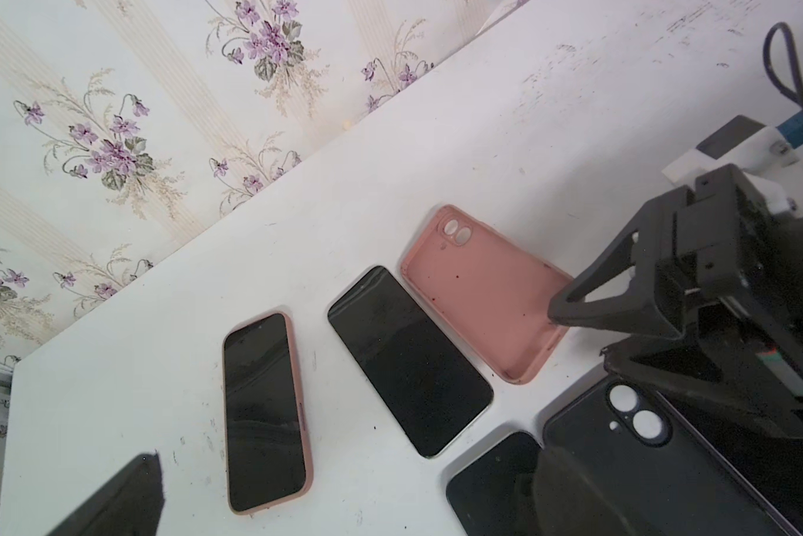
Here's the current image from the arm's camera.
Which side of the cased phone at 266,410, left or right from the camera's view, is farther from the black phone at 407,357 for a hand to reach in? left
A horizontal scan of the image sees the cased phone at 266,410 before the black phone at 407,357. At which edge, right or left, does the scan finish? right
